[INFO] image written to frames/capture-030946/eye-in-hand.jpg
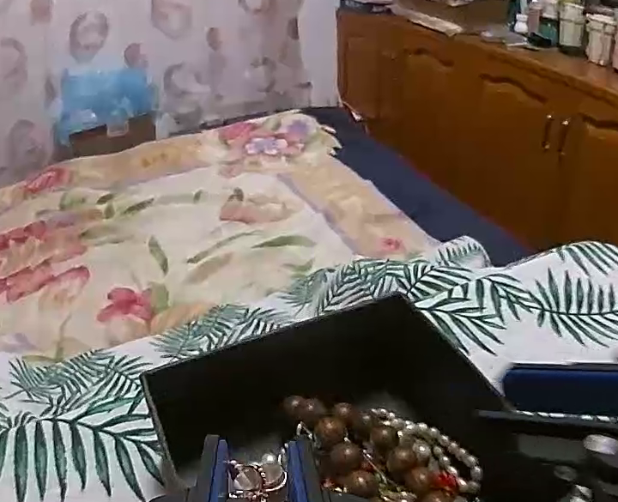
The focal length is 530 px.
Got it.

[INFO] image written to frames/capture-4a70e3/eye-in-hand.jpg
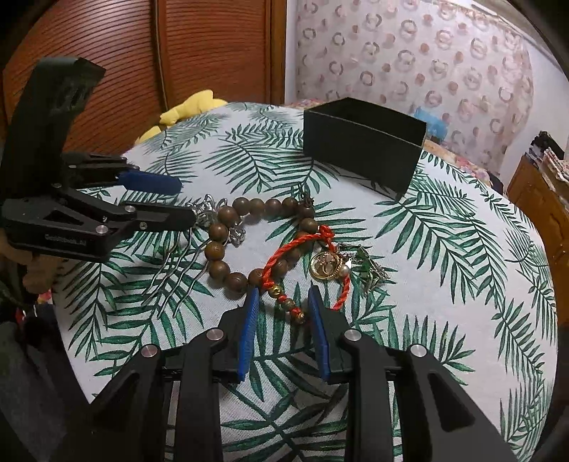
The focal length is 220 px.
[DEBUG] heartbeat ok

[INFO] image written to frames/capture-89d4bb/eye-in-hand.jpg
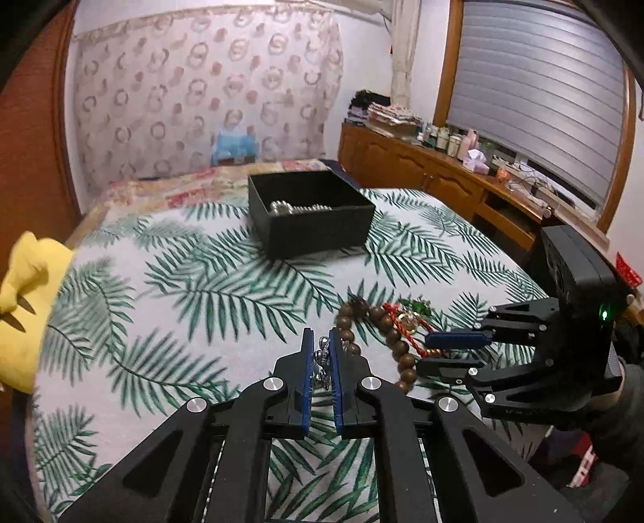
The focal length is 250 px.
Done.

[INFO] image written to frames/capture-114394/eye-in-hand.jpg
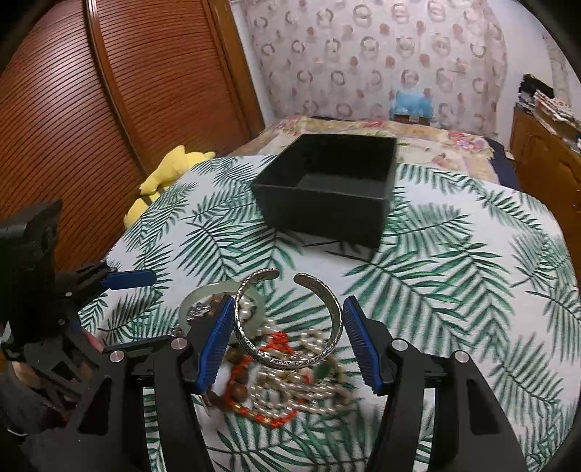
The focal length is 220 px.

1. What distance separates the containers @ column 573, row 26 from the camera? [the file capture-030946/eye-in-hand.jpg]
1.46 m
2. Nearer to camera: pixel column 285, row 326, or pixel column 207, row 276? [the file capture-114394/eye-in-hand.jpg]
pixel column 285, row 326
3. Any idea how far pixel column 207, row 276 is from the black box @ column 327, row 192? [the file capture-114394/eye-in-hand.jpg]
0.14 m
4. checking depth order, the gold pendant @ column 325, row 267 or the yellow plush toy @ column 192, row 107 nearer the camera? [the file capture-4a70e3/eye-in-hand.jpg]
the gold pendant
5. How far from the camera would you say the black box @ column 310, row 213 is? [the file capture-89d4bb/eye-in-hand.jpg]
0.25 m
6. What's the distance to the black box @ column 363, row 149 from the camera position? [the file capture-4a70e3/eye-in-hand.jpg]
0.20 m
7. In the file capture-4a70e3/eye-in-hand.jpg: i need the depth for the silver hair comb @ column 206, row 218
0.16 m
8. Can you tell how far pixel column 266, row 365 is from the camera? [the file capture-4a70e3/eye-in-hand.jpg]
0.10 m
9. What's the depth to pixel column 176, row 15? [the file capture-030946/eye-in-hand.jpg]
1.79 m
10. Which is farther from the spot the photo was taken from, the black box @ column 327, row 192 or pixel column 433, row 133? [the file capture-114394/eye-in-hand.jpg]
pixel column 433, row 133
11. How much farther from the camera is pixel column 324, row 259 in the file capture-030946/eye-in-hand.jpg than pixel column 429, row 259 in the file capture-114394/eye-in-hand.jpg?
0.71 m
